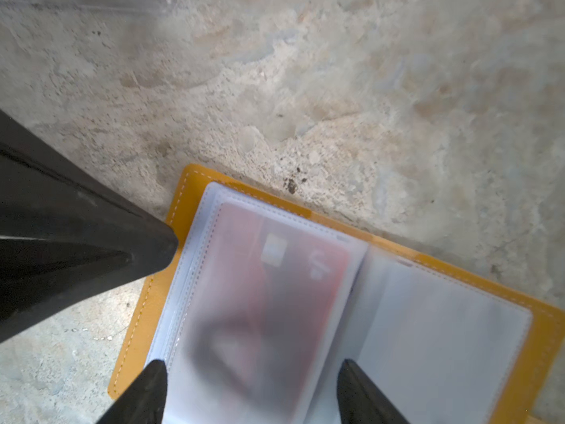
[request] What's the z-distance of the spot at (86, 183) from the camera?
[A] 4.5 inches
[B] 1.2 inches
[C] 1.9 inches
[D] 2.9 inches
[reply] [D] 2.9 inches
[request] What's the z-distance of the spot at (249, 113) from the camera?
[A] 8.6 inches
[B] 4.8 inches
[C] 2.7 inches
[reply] [B] 4.8 inches
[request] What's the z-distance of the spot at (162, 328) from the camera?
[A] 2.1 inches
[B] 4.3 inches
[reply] [B] 4.3 inches
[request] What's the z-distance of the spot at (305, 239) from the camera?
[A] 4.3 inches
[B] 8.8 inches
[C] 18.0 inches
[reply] [A] 4.3 inches
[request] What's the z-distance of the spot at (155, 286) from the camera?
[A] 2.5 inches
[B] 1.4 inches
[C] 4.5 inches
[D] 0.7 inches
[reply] [C] 4.5 inches
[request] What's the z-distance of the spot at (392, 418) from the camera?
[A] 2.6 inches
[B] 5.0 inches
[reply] [A] 2.6 inches
